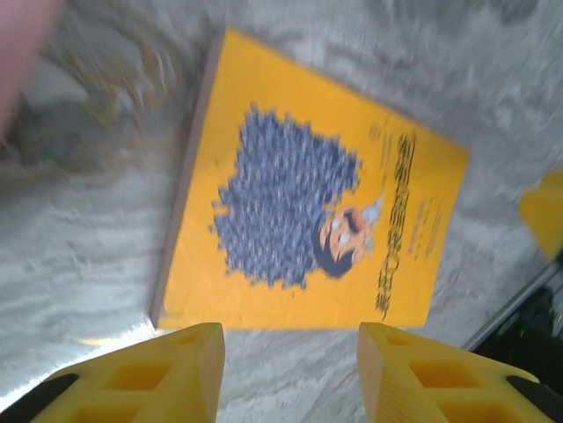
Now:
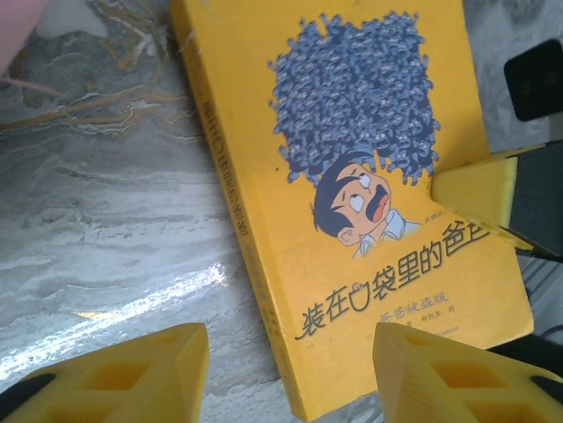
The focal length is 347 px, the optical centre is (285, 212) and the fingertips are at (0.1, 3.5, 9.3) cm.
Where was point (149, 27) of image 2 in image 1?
[123, 84]
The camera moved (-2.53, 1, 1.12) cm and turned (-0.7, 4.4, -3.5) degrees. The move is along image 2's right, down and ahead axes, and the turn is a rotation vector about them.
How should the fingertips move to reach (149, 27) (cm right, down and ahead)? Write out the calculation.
Same point in image 1: (123, 84)
Lens distortion: small
With the camera's turn undone = (123, 84) rotated by (0.7, -4.4, 3.5) degrees = (97, 63)
Disparity in x = 97 − 149 = -52 px
Pixels from centre = 97 − 285 = -188 px
Depth = (focal length × move right − pixels from centre × move ahead) / disparity = (347 × (-2.53) − (-188) × 1.12) / (-52) = (-877.91 − (-210.56)) / (-52) = -667.35 / (-52) = 12.8 cm
Right of the camera = (x − centre x) × depth / focal length = (149 − 285) × 12.8 / 347 = -5.0 cm
Down from the camera = (y − centre y) × depth / focal length = (27 − 212) × 12.8 / 347 = -6.8 cm
Offset = (right, down, depth) − fingertips = (-5.0, -6.8, 12.8) − (0.1, 3.5, 9.3) = (-5.1, -10.3, 3.5) cm
Between the fingers? no
